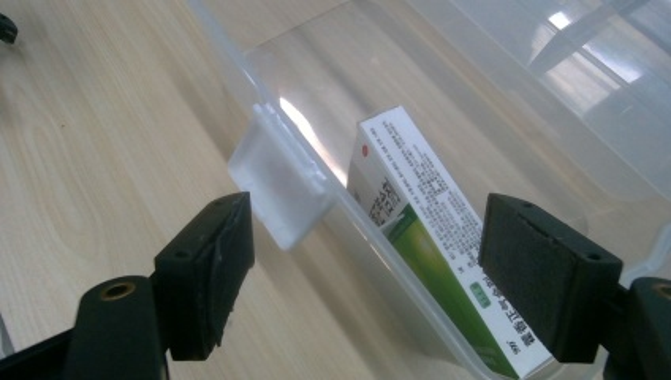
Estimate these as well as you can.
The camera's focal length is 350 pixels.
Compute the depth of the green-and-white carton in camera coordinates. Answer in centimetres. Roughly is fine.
around 16 cm
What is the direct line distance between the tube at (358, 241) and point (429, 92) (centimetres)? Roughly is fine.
not in this picture
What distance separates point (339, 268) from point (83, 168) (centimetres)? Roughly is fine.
around 21 cm
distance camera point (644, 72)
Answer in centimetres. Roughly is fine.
around 34 cm
